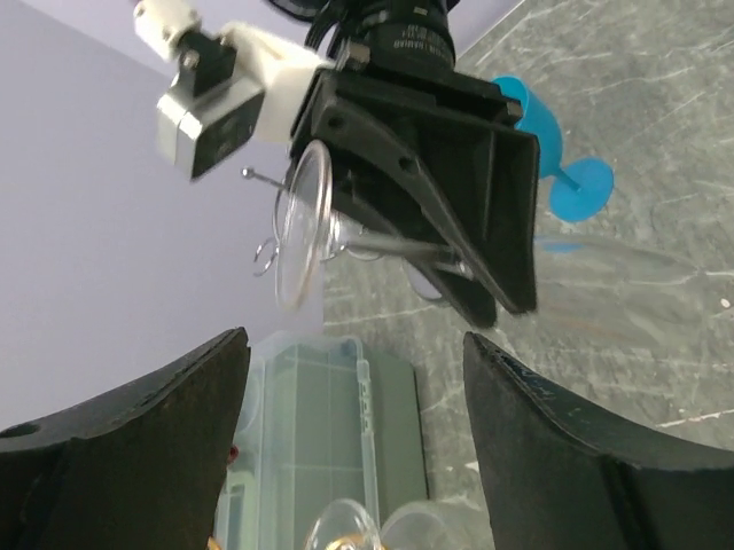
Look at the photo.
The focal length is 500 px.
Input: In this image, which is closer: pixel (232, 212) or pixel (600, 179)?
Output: pixel (600, 179)
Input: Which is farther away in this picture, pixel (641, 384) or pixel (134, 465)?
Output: pixel (641, 384)
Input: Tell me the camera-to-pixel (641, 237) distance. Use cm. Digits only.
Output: 48
